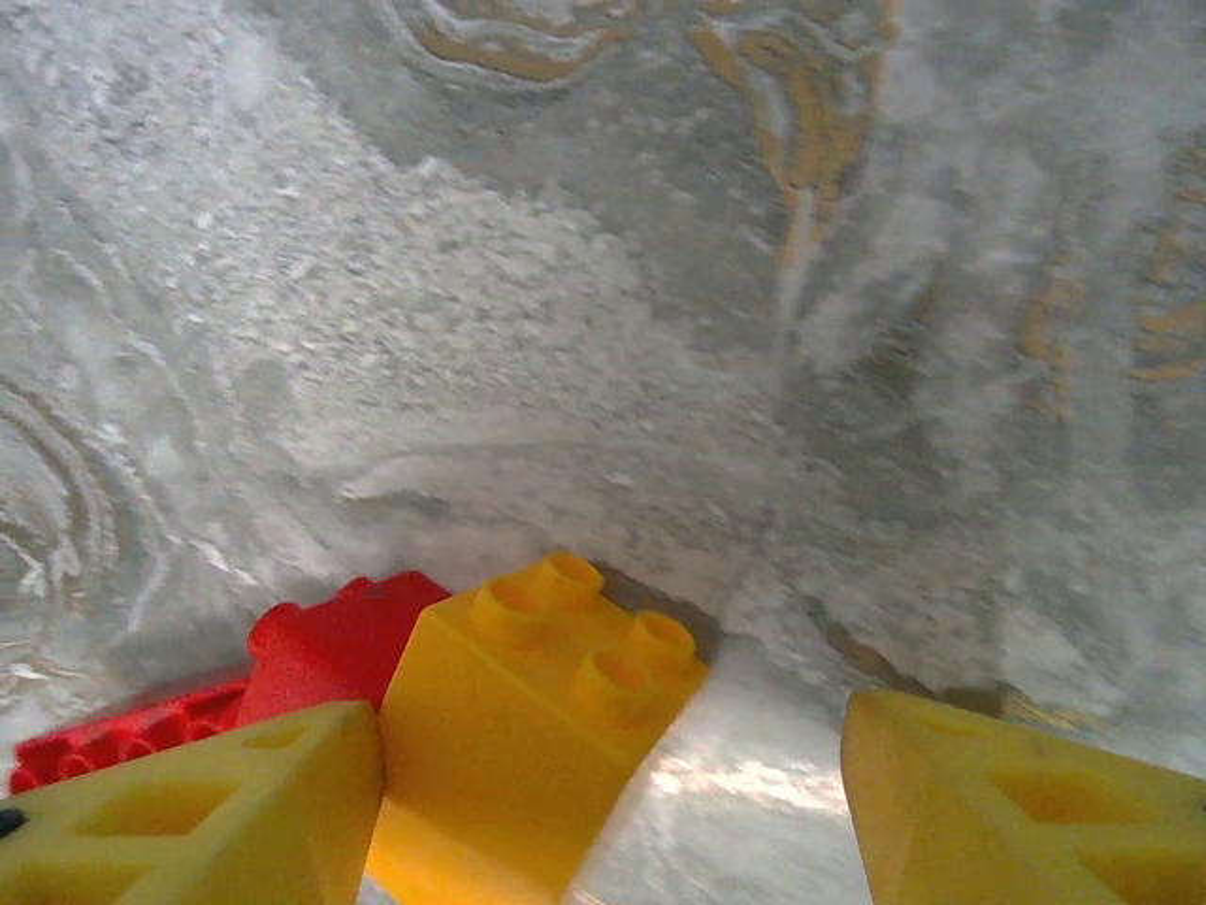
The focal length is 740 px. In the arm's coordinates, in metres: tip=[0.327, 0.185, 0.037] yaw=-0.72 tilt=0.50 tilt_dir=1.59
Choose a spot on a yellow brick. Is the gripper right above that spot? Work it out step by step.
Yellow brick: at (519, 745)
Going straight down, the gripper lands at: (613, 732)
Gap right in the image ≈ -0.008 m
Gap up in the image ≈ 0.003 m
Image right, in the arm's axes = (cos(yaw), sin(yaw)) = (cos(-0.72), sin(-0.72)) = (0.752, -0.659)
Image up, in the arm's axes = (-sin(yaw), cos(yaw)) = (0.659, 0.752)
Move = gap right × image right + gap up × image up = -0.008 × (0.752, -0.659) + 0.003 × (0.659, 0.752) = (-0.004, 0.008) m
Goal = tip + move = (0.327, 0.185) + (-0.004, 0.008) = (0.323, 0.193) m
Length of the move = √((-0.004)² + 0.008²) = 0.009 m
Lined up (within 0.02 m)? 0.009 < 0.02, so yes
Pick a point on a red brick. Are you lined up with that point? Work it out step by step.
Red brick: at (330, 641)
Going straight down, the gripper lands at: (613, 732)
Gap right in the image ≈ -0.041 m
Gap up in the image ≈ 0.009 m
Image right, in the arm's axes = (cos(yaw), sin(yaw)) = (cos(-0.72), sin(-0.72)) = (0.752, -0.659)
Image up, in the arm's axes = (-sin(yaw), cos(yaw)) = (0.659, 0.752)
Move = gap right × image right + gap up × image up = -0.041 × (0.752, -0.659) + 0.009 × (0.659, 0.752) = (-0.025, 0.034) m
Goal = tip + move = (0.327, 0.185) + (-0.025, 0.034) = (0.302, 0.219) m
Length of the move = √((-0.025)² + 0.034²) = 0.042 m
Lined up (within 0.02 m)? 0.042 ≥ 0.02, so no
